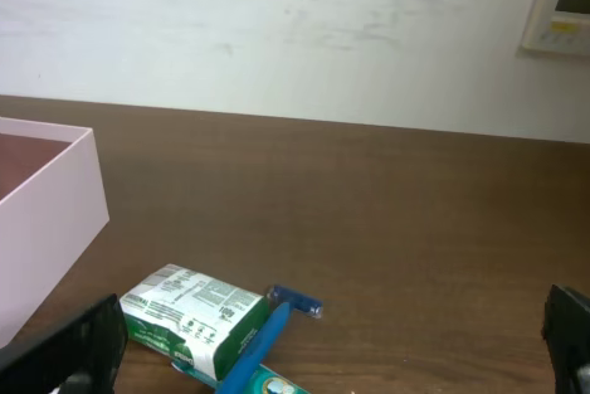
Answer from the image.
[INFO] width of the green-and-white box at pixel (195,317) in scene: 5.4 cm
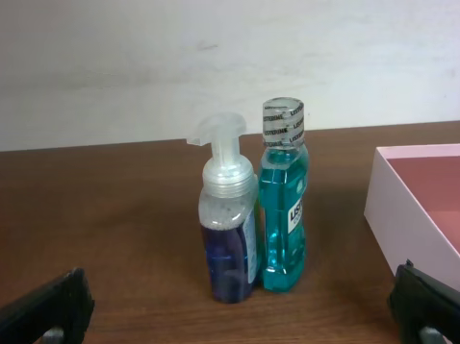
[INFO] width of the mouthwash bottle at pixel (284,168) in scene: 3.5 cm
